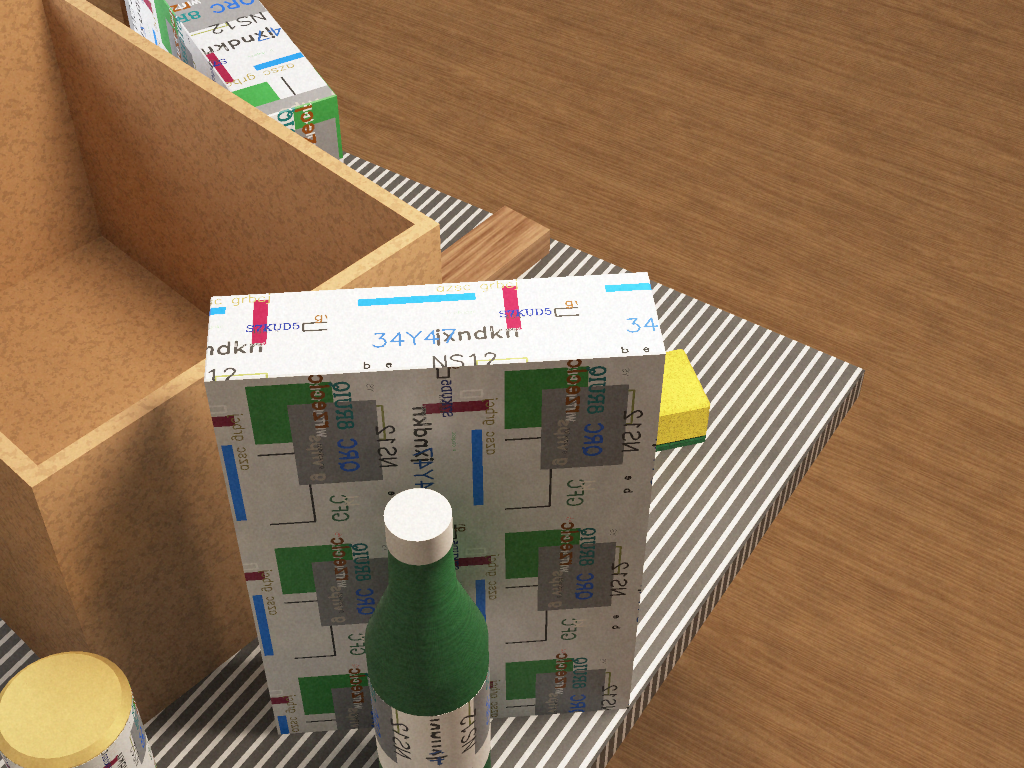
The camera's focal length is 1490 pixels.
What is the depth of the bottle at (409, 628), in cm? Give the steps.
Real size ~ 5.8 cm
Endpoints: (365, 630), (486, 627)
Apparent size = sqrt((486 - 365)**2 + (630 - 627)**2) = 121 px
Depth = focal length * real size / apparent size = 1490 * 5.8 / 121 = 71.4 cm
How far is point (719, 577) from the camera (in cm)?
91.8
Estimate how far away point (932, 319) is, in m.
2.34
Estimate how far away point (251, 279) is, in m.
0.99
